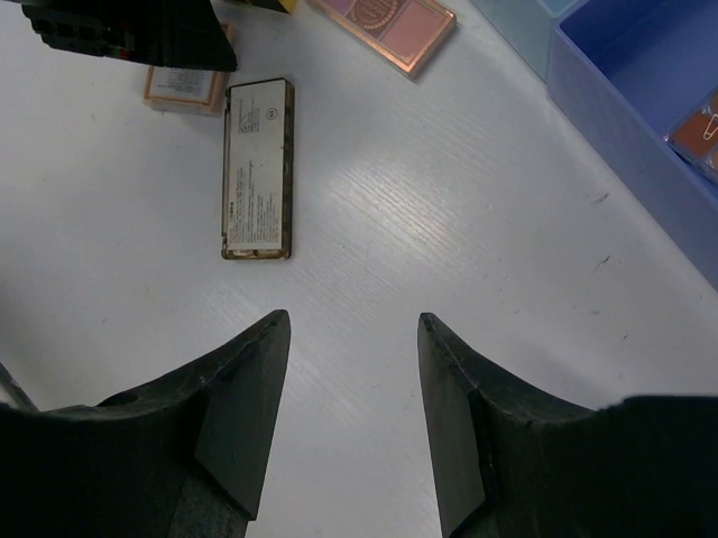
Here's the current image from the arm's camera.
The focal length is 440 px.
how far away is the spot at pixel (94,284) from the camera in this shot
approx. 37.2 cm

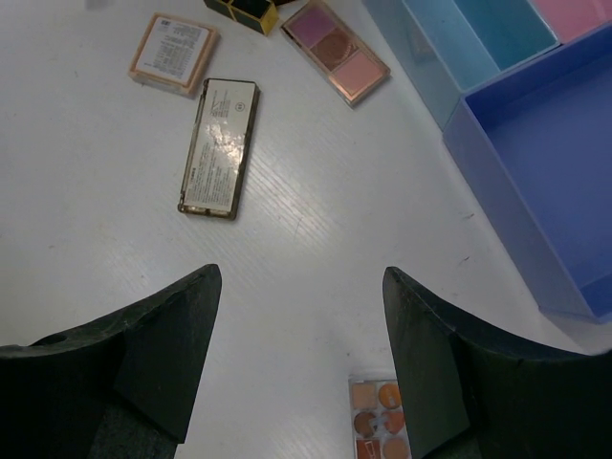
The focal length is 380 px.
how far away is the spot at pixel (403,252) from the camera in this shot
approx. 31.4 cm

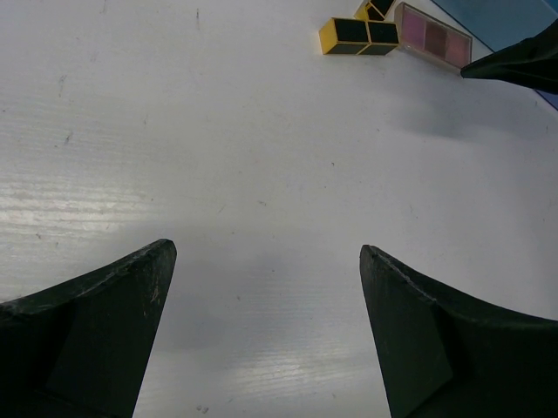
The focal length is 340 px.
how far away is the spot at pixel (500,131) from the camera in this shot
approx. 41.0 cm

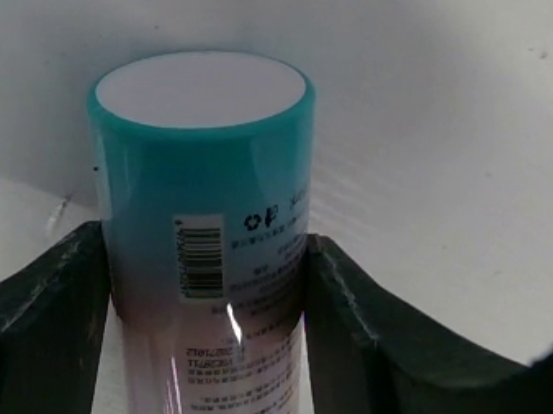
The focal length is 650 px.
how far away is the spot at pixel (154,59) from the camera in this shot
approx. 13.5 cm

